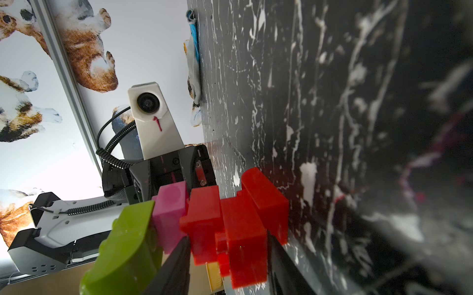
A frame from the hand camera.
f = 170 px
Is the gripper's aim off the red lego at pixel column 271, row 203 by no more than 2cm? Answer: no
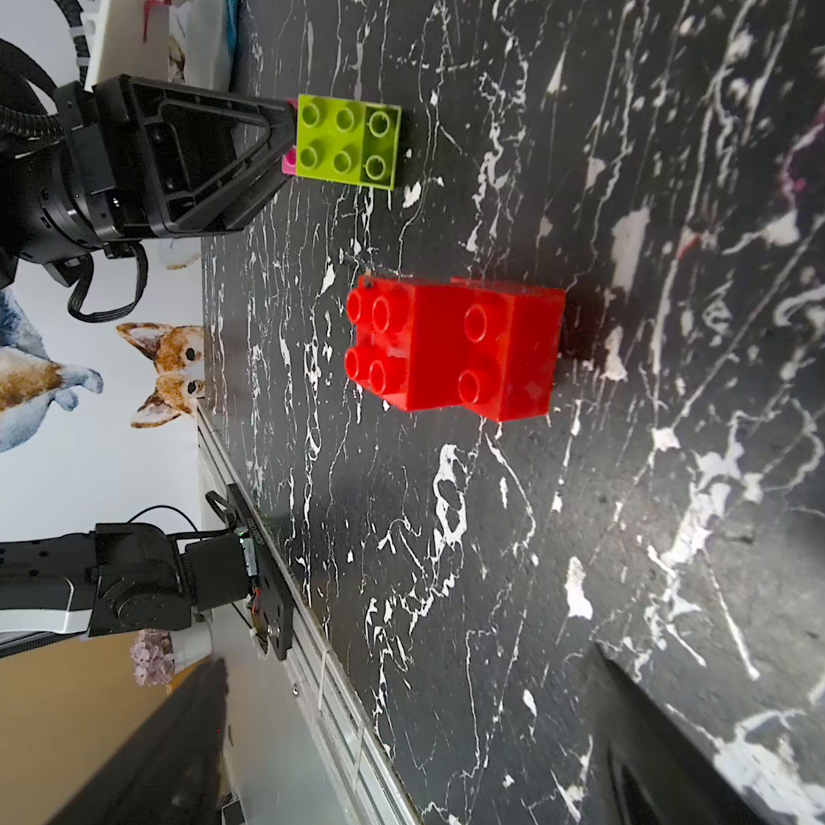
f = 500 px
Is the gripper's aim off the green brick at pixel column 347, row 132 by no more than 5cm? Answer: no
